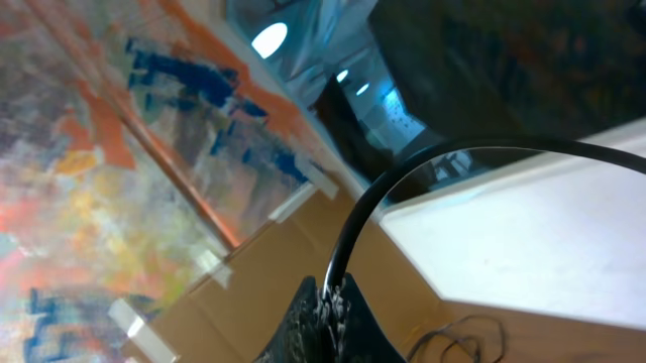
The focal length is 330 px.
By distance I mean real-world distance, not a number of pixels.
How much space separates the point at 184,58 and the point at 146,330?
31.51 inches

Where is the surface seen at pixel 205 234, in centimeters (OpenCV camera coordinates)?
(-34.8, 16.6, 99.2)

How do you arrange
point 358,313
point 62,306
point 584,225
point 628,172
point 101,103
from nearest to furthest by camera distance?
point 358,313 < point 628,172 < point 584,225 < point 62,306 < point 101,103

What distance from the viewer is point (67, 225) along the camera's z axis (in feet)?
2.990

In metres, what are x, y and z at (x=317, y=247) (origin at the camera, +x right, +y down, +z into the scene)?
(-0.008, 0.218, 1.057)

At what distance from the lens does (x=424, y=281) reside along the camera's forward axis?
1.157m

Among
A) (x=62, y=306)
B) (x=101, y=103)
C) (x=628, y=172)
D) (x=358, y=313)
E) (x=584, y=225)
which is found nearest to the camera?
(x=358, y=313)

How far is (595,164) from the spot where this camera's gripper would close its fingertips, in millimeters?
597

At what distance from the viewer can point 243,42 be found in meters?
1.020

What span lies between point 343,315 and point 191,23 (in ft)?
3.735

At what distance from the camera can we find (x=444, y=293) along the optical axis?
44.59 inches

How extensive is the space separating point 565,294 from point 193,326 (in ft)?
3.090

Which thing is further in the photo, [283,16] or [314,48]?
[283,16]

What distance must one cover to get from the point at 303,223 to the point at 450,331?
54.6cm

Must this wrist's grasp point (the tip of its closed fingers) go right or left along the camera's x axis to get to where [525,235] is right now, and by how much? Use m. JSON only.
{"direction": "right", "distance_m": 0.440}

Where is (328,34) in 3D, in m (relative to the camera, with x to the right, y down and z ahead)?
(0.025, -0.430, 0.966)

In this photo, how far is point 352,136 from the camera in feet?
3.452

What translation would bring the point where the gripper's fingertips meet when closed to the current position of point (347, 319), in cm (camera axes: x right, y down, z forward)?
(0.6, -0.7, -2.9)

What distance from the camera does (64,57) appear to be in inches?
37.11

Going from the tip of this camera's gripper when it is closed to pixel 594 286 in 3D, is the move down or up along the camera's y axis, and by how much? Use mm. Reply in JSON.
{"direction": "down", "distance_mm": 176}

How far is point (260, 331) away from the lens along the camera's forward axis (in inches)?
38.39

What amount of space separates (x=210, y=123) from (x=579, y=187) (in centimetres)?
92.7

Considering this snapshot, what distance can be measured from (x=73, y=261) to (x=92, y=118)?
1.352 feet

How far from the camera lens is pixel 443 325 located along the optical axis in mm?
1012

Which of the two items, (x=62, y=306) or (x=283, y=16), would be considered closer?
(x=62, y=306)

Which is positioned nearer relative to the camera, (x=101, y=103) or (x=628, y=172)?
(x=628, y=172)

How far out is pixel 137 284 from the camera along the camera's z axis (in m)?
0.936
